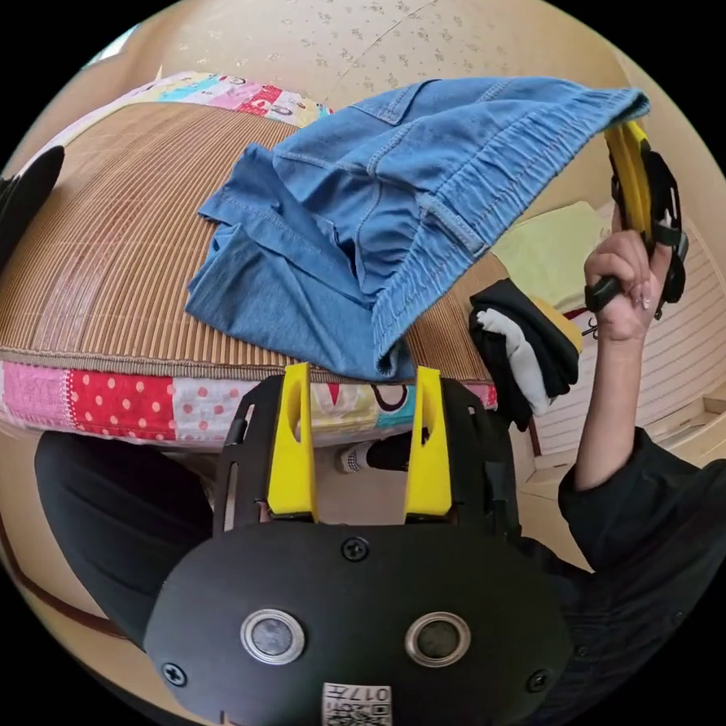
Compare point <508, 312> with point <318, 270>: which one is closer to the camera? Point <318, 270>.
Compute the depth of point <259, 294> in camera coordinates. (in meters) 0.213 meters.
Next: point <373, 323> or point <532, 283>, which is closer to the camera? Point <373, 323>.
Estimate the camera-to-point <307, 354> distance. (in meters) 0.227 meters.
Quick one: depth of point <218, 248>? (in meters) 0.205 meters.
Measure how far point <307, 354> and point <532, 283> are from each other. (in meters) 2.392 meters.
